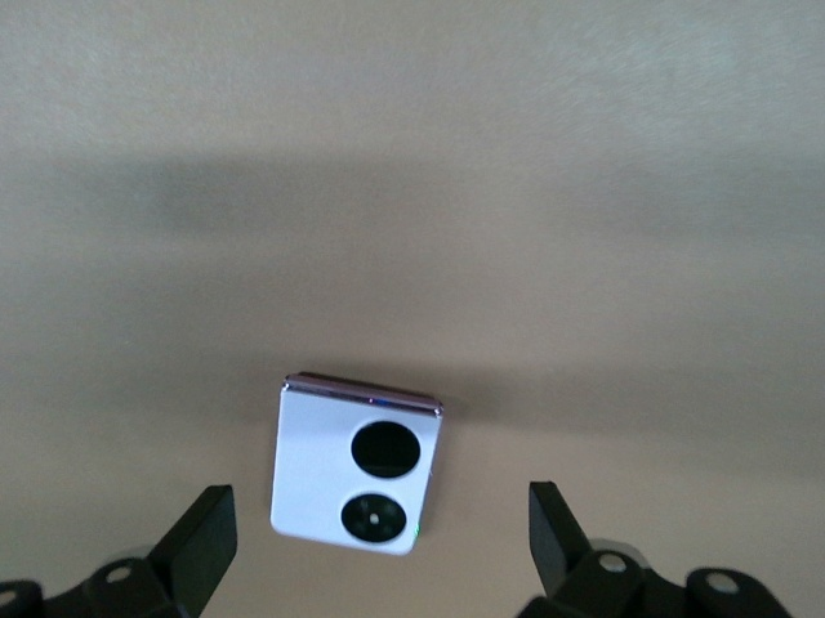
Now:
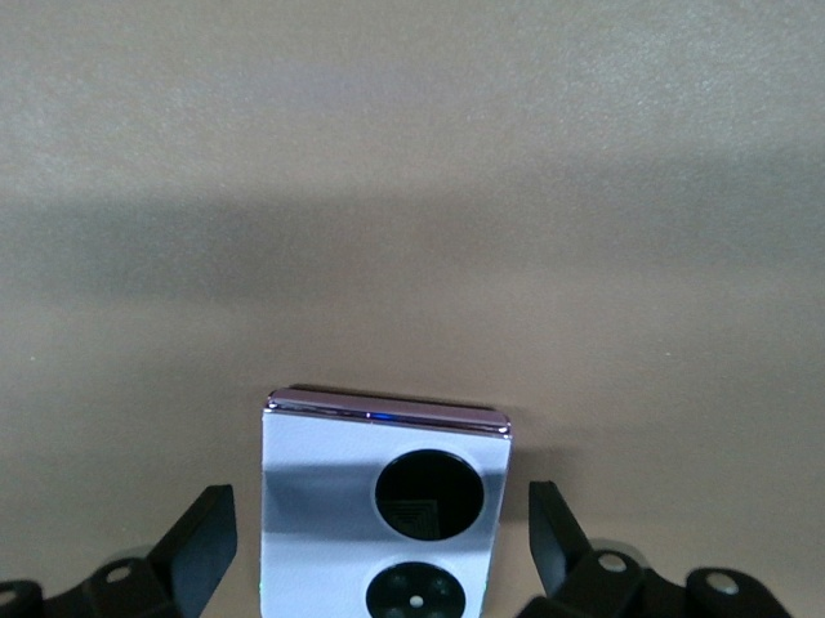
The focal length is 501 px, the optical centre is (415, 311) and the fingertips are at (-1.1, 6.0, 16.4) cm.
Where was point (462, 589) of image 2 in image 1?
[403, 511]
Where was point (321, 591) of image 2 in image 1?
[312, 510]
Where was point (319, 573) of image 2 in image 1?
[310, 498]
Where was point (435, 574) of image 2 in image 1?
[386, 501]
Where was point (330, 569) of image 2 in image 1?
[318, 496]
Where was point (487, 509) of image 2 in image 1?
[422, 460]
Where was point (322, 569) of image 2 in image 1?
[313, 495]
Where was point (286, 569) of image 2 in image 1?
[289, 495]
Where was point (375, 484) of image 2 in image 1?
[351, 441]
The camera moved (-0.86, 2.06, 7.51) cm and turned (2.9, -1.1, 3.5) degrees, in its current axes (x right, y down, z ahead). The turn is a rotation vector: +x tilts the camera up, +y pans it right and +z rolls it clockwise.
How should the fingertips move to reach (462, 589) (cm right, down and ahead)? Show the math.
Match in image 1: (403, 511)
Lens distortion: small
With the camera's turn undone = (403, 511) rotated by (-2.9, 1.1, -3.5) degrees = (426, 541)
Shift in y = 541 - 589 = -48 px
Pixels from centre = 541 - 311 = 230 px
Depth = (focal length * move down - pixels from centre * move ahead) / shift = (501 * 2.06 - 230 * 7.51) / (-48) = (1032.06 - 1727.3) / (-48) = -695.24 / (-48) = 14.5 cm
Right of the camera = (x - centre x) * depth / focal length = (462 - 415) * 14.5 / 501 = 1.4 cm
Down from the camera = (y - centre y) * depth / focal length = (589 - 311) * 14.5 / 501 = 8.0 cm
Offset = (right, down, depth) - fingertips = (1.4, 8.0, 14.5) - (-1.1, 6.0, 16.4) = (2.5, 2.0, -1.9) cm
Is that point where the fingertips would close? no
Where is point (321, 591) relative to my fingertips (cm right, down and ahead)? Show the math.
Match in image 1: (312, 510)
Lens distortion: small
With the camera's turn undone = (312, 510) rotated by (-2.9, 1.1, -3.5) degrees = (333, 545)
Shift in y = 545 - 591 = -46 px
Pixels from centre = 545 - 311 = 234 px
Depth = (focal length * move down - pixels from centre * move ahead) / shift = (501 * 2.06 - 234 * 7.51) / (-46) = (1032.06 - 1757.34) / (-46) = -725.28 / (-46) = 15.8 cm
Right of the camera = (x - centre x) * depth / focal length = (321 - 415) * 15.8 / 501 = -3.0 cm
Down from the camera = (y - centre y) * depth / focal length = (591 - 311) * 15.8 / 501 = 8.8 cm
Offset = (right, down, depth) - fingertips = (-3.0, 8.8, 15.8) - (-1.1, 6.0, 16.4) = (-1.9, 2.8, -0.6) cm
Is that point where the fingertips would close? no
